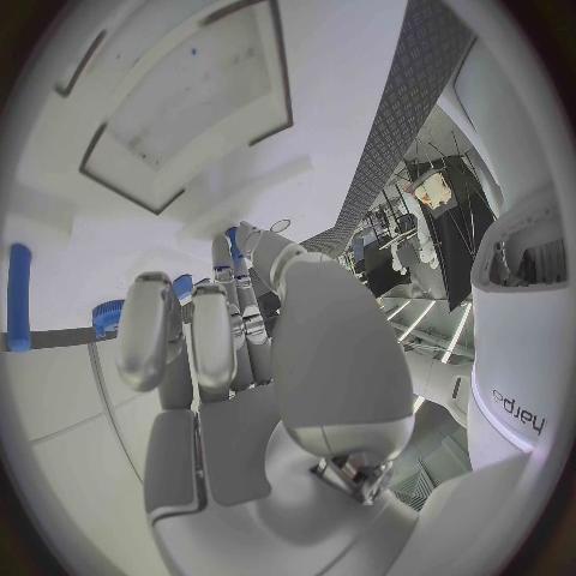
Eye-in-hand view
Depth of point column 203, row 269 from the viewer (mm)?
172 mm

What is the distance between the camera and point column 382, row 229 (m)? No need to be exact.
2.03 m

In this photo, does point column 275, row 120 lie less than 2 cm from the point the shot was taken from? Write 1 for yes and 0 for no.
0

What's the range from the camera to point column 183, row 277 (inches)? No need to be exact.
6 in

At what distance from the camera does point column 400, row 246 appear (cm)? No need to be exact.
212 cm

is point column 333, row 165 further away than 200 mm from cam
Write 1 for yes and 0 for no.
0

